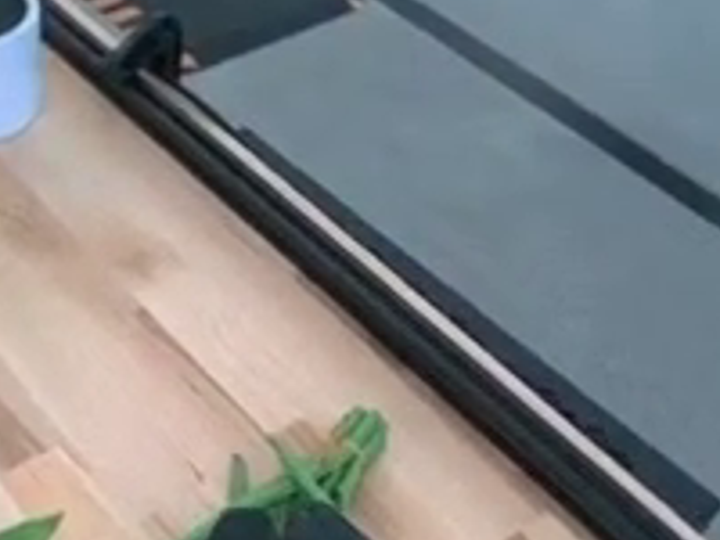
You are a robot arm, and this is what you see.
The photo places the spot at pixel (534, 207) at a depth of 2.28 m.
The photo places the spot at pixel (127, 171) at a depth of 0.75 m.
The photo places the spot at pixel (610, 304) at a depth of 2.12 m.
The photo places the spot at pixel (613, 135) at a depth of 2.49 m.
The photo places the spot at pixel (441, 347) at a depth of 0.67 m.
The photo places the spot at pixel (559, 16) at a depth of 2.81 m.
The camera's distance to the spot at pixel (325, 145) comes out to 2.32 m.
